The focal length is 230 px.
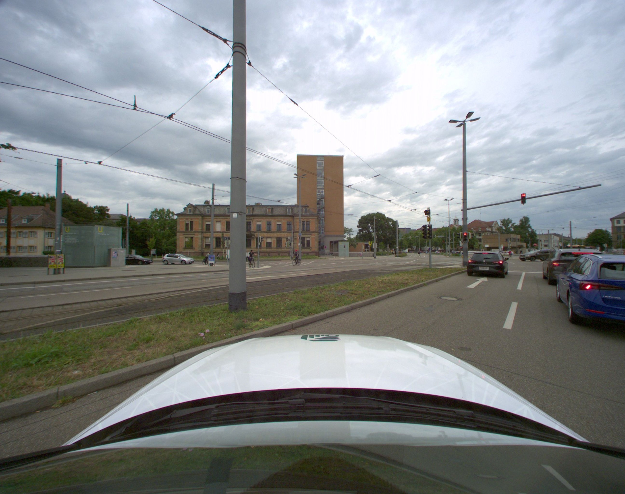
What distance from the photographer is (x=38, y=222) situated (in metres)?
52.6

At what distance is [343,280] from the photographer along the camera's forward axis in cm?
1180

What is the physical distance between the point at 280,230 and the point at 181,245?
2478 cm

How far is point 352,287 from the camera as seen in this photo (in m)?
8.77

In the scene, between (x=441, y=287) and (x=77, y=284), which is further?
(x=77, y=284)

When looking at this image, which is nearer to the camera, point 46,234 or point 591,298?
point 591,298

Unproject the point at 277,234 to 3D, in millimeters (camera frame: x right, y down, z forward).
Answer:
(-10336, -2886, 60958)

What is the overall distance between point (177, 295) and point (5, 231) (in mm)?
77083

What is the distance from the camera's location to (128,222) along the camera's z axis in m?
55.4

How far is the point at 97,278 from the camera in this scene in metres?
13.8

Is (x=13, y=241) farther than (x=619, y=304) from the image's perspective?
Yes

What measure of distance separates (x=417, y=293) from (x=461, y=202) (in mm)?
18135

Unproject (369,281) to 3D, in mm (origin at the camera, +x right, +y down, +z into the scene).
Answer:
(2339, 1571, 10427)

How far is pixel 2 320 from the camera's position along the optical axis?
16.7 ft

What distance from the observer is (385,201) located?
19.5m

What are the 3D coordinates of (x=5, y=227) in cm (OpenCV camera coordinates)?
(-6802, -397, 5111)

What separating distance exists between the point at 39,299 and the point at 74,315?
12.4ft

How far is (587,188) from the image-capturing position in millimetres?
17071

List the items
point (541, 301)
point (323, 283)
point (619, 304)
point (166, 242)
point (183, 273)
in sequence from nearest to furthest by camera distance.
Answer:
point (619, 304), point (541, 301), point (323, 283), point (183, 273), point (166, 242)

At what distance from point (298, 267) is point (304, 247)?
37507 millimetres

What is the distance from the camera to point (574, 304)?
4514mm

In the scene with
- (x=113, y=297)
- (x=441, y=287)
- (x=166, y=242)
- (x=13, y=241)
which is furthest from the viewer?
(x=166, y=242)

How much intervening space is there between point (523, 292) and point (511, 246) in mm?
86847
